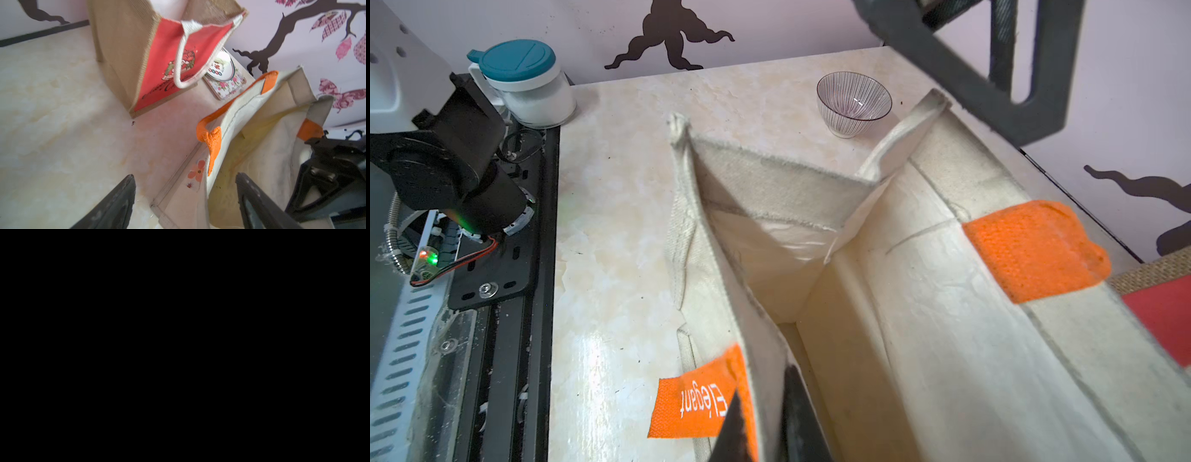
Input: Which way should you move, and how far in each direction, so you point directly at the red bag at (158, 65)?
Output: Move the gripper 0.045 m left and 0.052 m up.
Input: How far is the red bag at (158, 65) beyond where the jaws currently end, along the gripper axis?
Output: Roughly 0.169 m.
